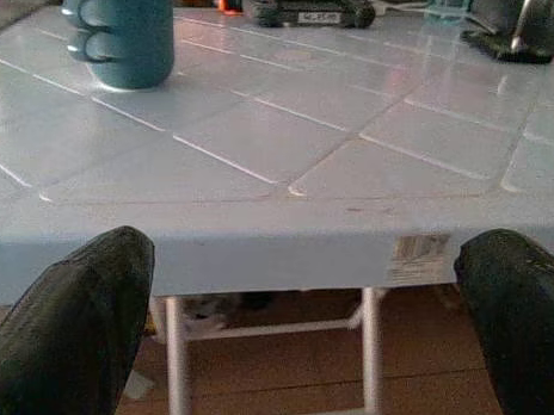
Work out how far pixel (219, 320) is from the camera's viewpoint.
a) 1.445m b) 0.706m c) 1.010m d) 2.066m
c
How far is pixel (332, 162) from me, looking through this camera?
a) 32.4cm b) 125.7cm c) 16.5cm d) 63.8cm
a
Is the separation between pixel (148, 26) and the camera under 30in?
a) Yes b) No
a
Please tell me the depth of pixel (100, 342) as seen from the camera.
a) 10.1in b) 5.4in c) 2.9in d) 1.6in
c
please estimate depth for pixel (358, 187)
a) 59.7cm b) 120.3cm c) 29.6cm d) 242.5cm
c
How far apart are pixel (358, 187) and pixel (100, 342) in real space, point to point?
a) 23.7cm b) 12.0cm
a
